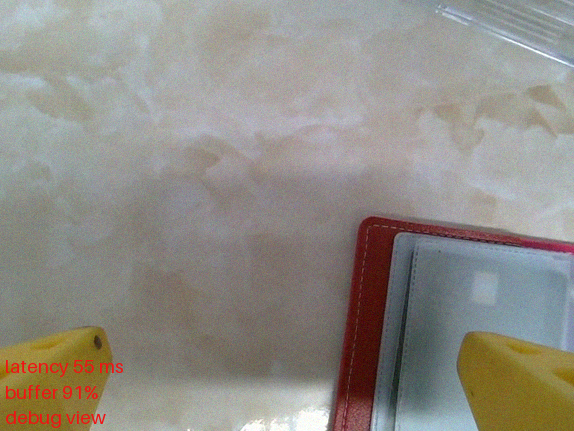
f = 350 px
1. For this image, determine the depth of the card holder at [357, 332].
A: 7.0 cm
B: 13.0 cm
B
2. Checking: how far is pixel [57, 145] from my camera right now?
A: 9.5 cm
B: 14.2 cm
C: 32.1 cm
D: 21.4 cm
B
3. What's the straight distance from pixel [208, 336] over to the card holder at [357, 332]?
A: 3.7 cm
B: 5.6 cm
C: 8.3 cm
B
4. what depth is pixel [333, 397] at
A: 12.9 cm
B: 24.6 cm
A
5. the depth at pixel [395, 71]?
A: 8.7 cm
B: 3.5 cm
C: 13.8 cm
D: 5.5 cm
C
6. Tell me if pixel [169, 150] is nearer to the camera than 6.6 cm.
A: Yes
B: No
B
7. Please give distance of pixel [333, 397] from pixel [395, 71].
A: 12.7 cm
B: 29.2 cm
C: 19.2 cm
A
